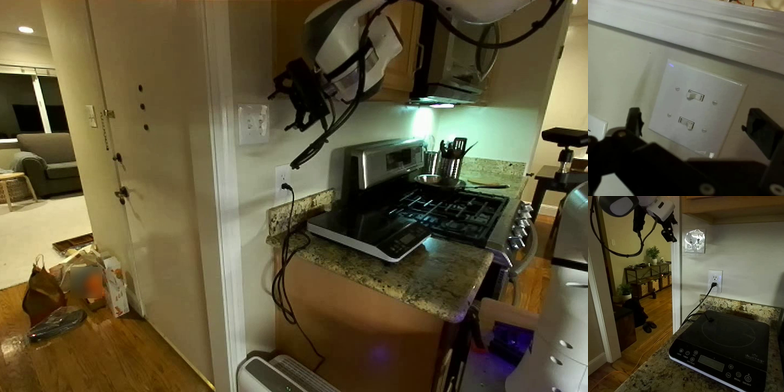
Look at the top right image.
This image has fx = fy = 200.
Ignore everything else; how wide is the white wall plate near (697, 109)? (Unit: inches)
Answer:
around 4.8 inches
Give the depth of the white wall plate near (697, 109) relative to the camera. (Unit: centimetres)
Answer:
around 30.5 centimetres
